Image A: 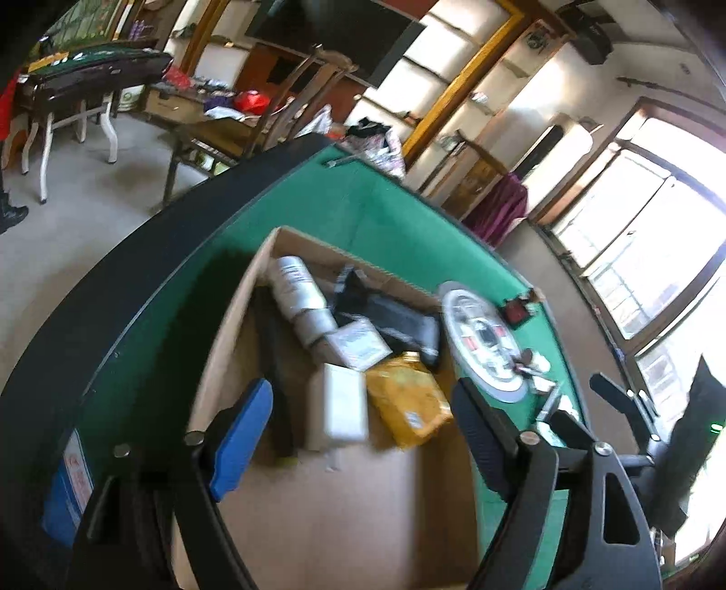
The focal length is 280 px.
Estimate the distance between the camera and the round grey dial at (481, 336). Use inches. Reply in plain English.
The round grey dial at (481, 336) appears at a camera distance of 16 in.

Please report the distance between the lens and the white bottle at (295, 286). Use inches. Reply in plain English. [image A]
From the lens, the white bottle at (295, 286) is about 9 in away.

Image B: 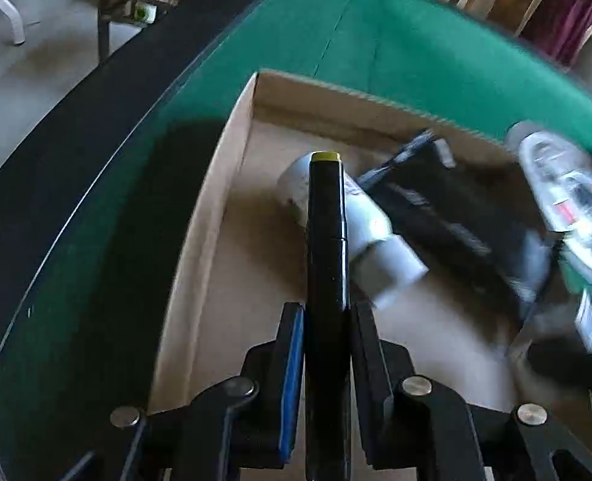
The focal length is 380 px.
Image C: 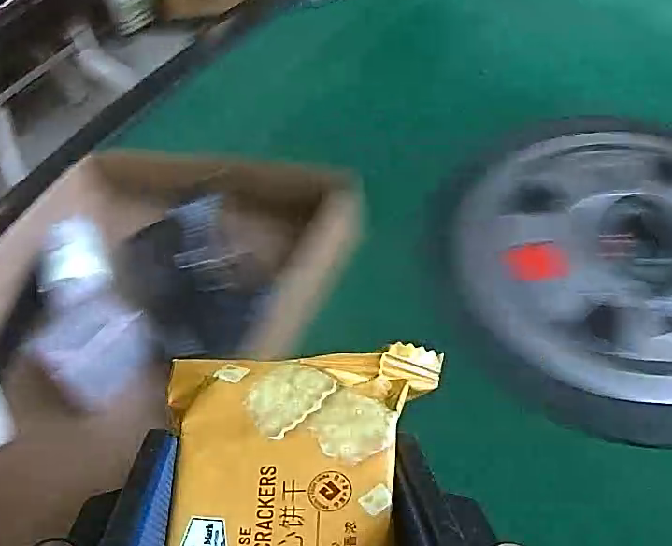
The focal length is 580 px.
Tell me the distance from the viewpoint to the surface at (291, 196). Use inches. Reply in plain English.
The surface at (291, 196) appears at a camera distance of 12 in.

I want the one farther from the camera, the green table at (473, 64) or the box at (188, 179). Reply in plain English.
From the camera's viewpoint, the farther of the green table at (473, 64) and the box at (188, 179) is the green table.

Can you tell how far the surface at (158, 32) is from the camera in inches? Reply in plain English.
The surface at (158, 32) sits 108 in from the camera.

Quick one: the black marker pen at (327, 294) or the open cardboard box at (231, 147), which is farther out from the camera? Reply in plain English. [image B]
Of the open cardboard box at (231, 147) and the black marker pen at (327, 294), the camera is farther from the open cardboard box.

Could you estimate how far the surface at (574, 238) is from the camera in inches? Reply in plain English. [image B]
The camera is separated from the surface at (574, 238) by 11 in.

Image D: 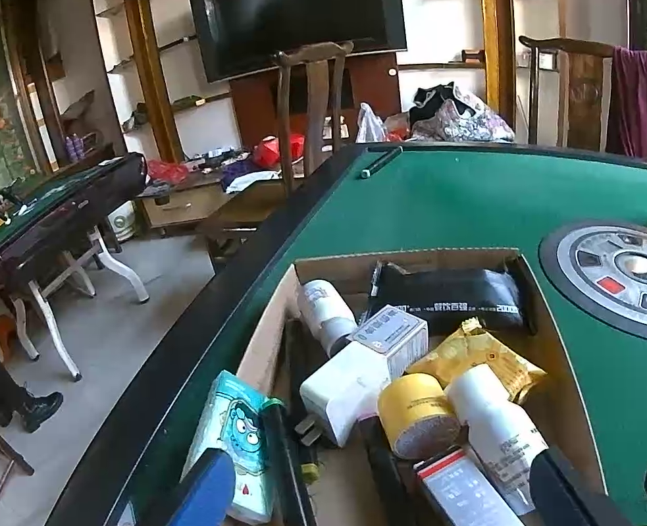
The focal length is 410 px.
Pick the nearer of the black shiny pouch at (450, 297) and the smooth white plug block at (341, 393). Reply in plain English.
In the depth comparison of the black shiny pouch at (450, 297) and the smooth white plug block at (341, 393), the closer one is the smooth white plug block.

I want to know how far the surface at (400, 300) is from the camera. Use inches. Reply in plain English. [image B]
From the lens, the surface at (400, 300) is about 7 in away.

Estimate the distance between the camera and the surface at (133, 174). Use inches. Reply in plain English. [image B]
Along the camera's viewing axis, the surface at (133, 174) is 8 in out.

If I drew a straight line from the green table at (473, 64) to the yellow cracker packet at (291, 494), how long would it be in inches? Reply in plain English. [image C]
The distance of the green table at (473, 64) from the yellow cracker packet at (291, 494) is about 16 in.

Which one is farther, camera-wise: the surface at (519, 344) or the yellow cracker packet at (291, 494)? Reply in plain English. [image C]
Of the surface at (519, 344) and the yellow cracker packet at (291, 494), the one with the larger depth is the surface at (519, 344).

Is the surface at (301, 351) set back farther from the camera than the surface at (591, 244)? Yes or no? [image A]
No

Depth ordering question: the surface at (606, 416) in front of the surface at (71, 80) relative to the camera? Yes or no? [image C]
Yes

